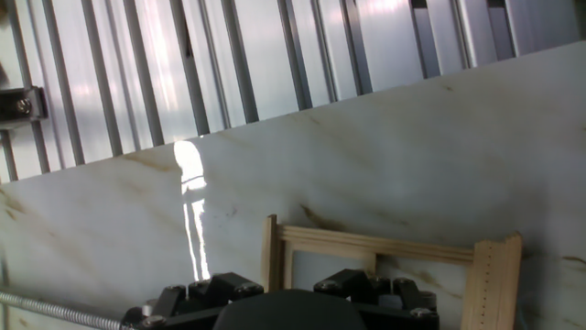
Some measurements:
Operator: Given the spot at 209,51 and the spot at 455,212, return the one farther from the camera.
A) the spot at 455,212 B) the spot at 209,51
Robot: B)
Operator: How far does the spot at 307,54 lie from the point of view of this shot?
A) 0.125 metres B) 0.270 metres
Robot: B)
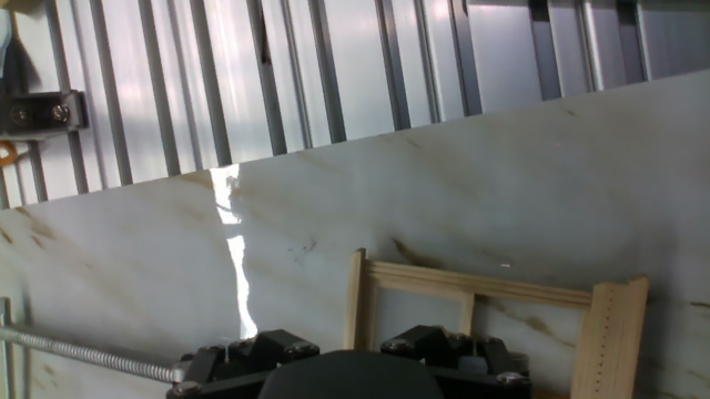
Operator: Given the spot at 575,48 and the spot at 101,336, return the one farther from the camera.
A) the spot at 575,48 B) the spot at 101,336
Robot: B)
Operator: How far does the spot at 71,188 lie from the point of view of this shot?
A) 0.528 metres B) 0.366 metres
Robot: B)
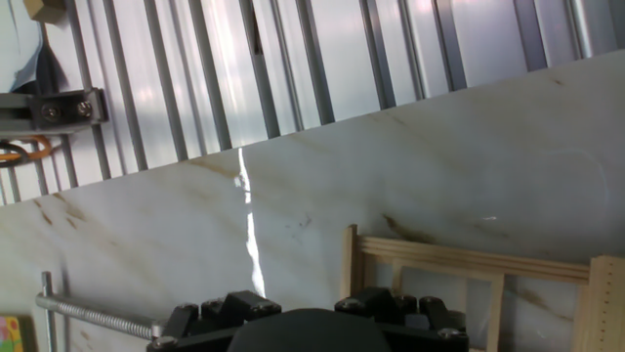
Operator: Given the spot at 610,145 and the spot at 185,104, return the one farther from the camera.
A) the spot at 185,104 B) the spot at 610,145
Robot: A)
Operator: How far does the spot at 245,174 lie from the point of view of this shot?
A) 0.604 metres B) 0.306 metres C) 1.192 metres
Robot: B)
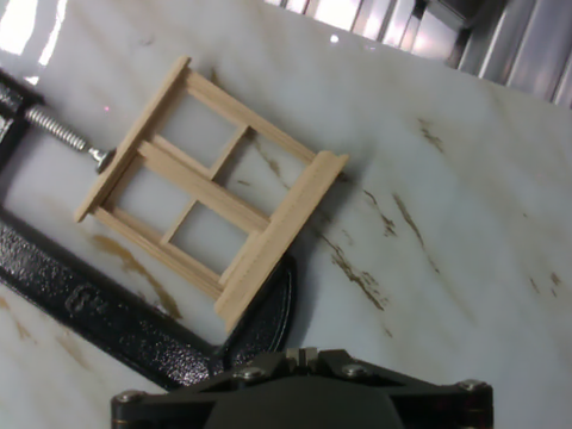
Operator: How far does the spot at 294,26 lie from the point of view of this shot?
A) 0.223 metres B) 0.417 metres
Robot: B)
